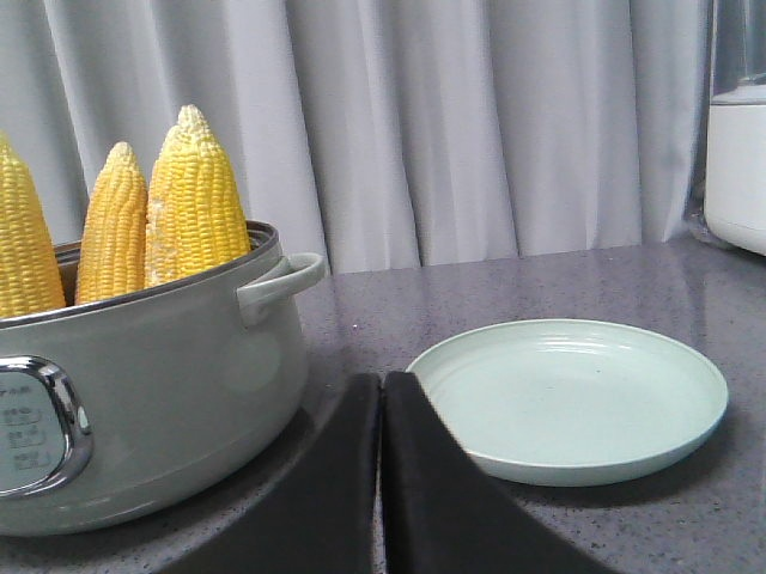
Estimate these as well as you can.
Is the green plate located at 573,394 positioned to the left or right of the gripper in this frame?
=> Right.
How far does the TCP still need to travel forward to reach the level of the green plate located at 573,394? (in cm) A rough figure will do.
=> 25 centimetres.
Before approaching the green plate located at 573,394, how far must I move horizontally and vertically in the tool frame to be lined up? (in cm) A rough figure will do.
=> Right 13 centimetres / down 16 centimetres.
